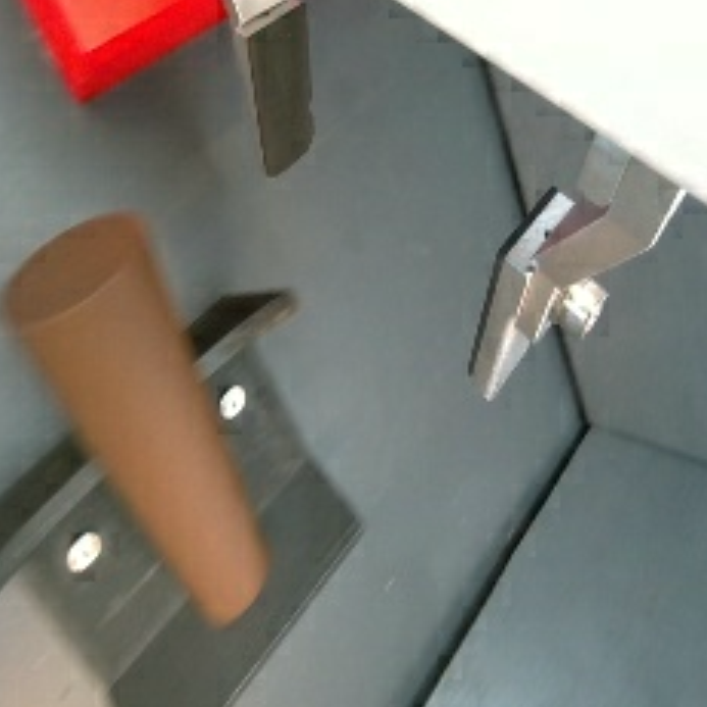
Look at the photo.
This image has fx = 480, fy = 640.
Q: How far is the stubby brown cylinder at (93, 307) located from the red slab at (105, 13) in mm? Reply in plain English.
A: approx 96 mm
Q: What depth would a depth sensor at the camera report for the stubby brown cylinder in mm? Reply in plain English.
A: The stubby brown cylinder sits about 104 mm away.
Q: I need the length of the stubby brown cylinder. I need it in mm. Reply in plain English.
A: Probably 146 mm.
